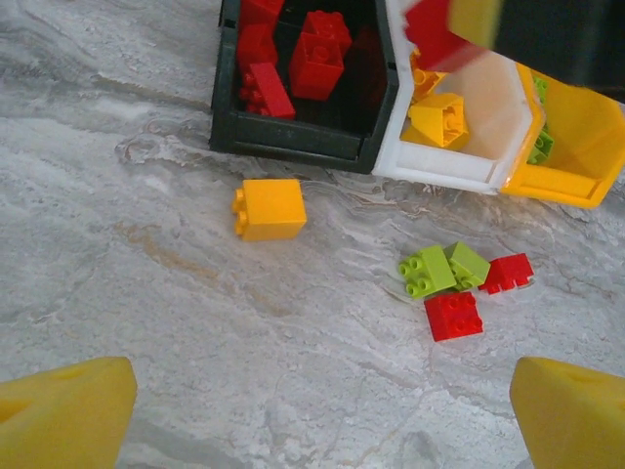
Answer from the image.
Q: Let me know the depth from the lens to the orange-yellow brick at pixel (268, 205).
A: About 24.8 cm
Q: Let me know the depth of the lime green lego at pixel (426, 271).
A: About 27.3 cm
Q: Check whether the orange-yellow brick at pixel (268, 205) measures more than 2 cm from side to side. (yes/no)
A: Yes
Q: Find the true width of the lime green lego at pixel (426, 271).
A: About 3.3 cm
